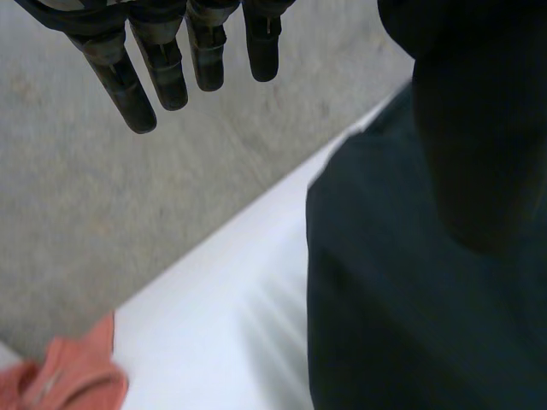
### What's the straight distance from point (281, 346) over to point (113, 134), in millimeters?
501 mm

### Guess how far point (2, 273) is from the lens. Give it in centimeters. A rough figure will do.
59 cm

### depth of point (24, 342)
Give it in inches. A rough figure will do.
24 in

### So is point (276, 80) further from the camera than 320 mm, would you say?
Yep

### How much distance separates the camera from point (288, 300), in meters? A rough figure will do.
0.37 m

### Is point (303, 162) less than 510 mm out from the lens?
Nope

